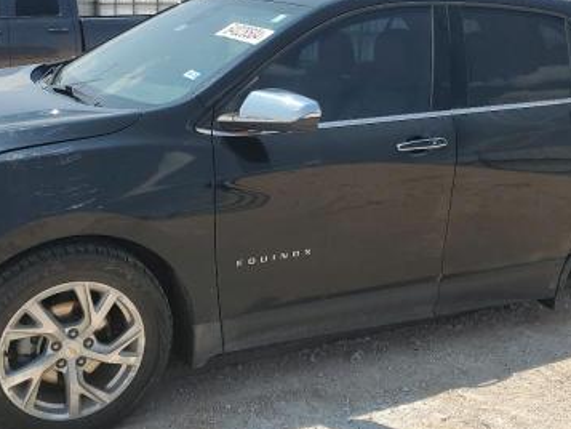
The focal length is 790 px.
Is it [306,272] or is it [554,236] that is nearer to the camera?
[306,272]

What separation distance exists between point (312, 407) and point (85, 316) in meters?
1.07

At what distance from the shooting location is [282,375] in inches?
144

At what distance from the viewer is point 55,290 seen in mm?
2845

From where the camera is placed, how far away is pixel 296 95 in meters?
3.04

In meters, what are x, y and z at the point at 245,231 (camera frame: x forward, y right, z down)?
(3.16, -0.16, 0.07)

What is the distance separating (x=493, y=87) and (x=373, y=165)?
0.83 m

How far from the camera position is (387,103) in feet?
11.5

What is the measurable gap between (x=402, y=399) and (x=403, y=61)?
1.50 m

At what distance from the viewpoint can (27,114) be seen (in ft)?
9.96

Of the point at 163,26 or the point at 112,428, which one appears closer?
the point at 112,428

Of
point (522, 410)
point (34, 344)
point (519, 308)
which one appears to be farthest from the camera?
point (519, 308)

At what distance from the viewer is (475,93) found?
3744 millimetres

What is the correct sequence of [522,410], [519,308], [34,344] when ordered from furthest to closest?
[519,308] → [522,410] → [34,344]

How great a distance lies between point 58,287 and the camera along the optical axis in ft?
9.34

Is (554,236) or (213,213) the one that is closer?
(213,213)

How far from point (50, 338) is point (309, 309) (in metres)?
1.11

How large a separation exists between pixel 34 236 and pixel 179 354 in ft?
2.93

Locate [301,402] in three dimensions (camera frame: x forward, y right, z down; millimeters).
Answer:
(3420, 67, 804)

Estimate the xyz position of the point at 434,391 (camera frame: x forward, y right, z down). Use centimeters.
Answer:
(360, 66, 79)

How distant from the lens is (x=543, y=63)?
3985mm

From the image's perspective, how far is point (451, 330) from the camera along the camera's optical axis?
4.24 meters

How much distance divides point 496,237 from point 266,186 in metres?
1.32
